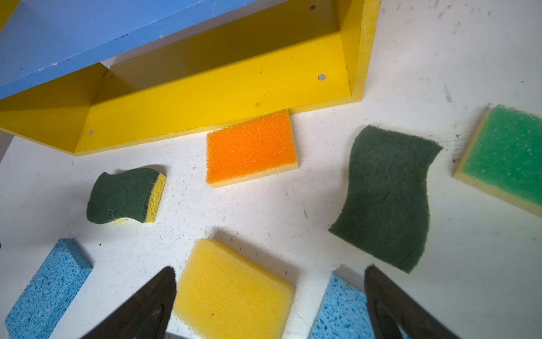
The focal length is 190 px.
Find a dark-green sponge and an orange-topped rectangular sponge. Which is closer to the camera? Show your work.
Dark-green sponge: pixel (382, 221), depth ~ 16.4 cm
Orange-topped rectangular sponge: pixel (251, 150), depth ~ 23.2 cm
Comparison: 16.4 < 23.2
Closer: dark-green sponge
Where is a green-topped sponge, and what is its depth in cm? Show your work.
Pixel: (127, 193)
Edge pixels: (125, 171), (126, 218)
Size in pixels = sqrt((126 - 125)**2 + (218 - 171)**2) = 47 px
Real size ~ 6.6 cm
Depth = focal length * real size / size in pixels = 190 * 6.6 / 47 = 26.7 cm
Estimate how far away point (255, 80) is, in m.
0.279
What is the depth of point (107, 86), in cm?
40.3
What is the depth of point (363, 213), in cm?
17.0
